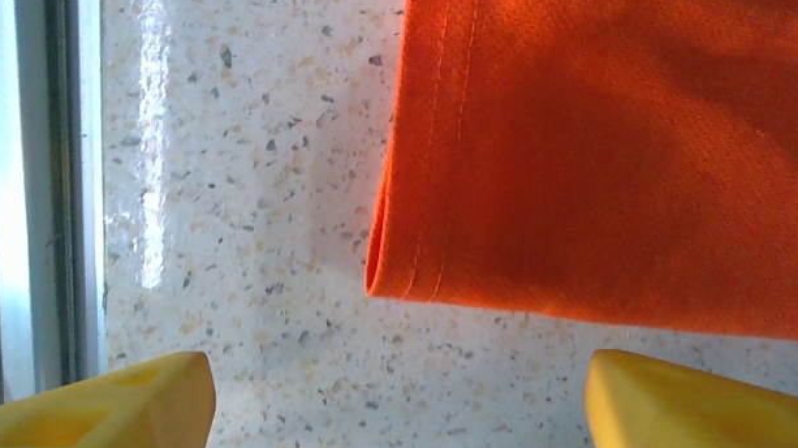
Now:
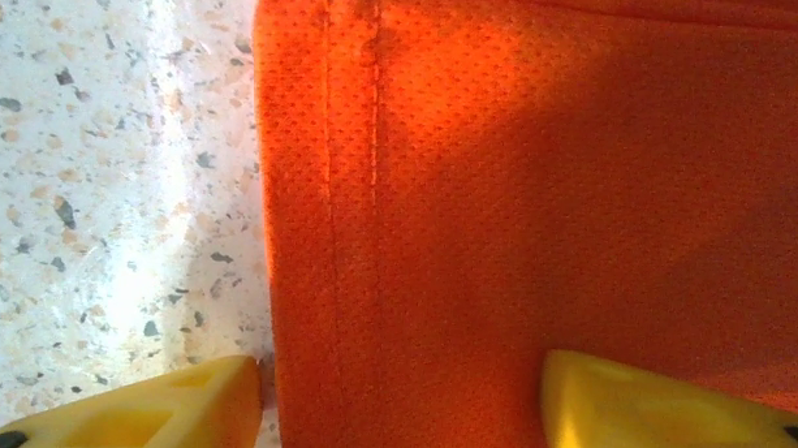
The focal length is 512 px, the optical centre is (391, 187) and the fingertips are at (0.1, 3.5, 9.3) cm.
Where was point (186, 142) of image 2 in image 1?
[316, 17]
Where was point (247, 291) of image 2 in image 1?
[341, 123]
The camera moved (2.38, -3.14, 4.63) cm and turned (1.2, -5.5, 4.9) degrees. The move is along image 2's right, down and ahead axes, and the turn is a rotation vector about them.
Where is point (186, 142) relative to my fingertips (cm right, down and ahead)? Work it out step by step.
Match in image 1: (316, 17)
Lens distortion: small
Corrected for the turn = (316, 17) rotated by (-1.2, 5.5, -4.9) degrees = (352, 35)
Parallax in x = 352 - 186 = 166 px
Pixels from centre = 352 - 391 = -39 px
Depth = (focal length * move right - pixels from centre * move ahead) / parallax = (512 * 2.38 - (-39) * 4.63) / 166 = (1218.56 - (-180.57)) / 166 = 1399.13 / 166 = 8.4 cm
Right of the camera = (x - centre x) * depth / focal length = (186 - 391) * 8.4 / 512 = -3.4 cm
Down from the camera = (y - centre y) * depth / focal length = (142 - 187) * 8.4 / 512 = -0.7 cm
Offset = (right, down, depth) - fingertips = (-3.4, -0.7, 8.4) - (0.1, 3.5, 9.3) = (-3.5, -4.2, -0.9) cm
Between the fingers? no
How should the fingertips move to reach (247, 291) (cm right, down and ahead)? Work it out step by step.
Match in image 1: (341, 123)
Lens distortion: small
Corrected for the turn = (341, 123) rotated by (-1.2, 5.5, -4.9) degrees = (386, 137)
Parallax in y = 137 - 291 = -154 px
Pixels from centre = 137 - 187 = -50 px
Depth = (focal length * move down - pixels from centre * move ahead) / parallax = (512 * (-3.14) - (-50) * 4.63) / (-154) = (-1607.68 - (-231.5)) / (-154) = -1376.18 / (-154) = 8.9 cm
Right of the camera = (x - centre x) * depth / focal length = (247 - 391) * 8.9 / 512 = -2.5 cm
Down from the camera = (y - centre y) * depth / focal length = (291 - 187) * 8.9 / 512 = 1.8 cm
Offset = (right, down, depth) - fingertips = (-2.5, 1.8, 8.9) - (0.1, 3.5, 9.3) = (-2.6, -1.7, -0.4) cm
Between the fingers? maybe
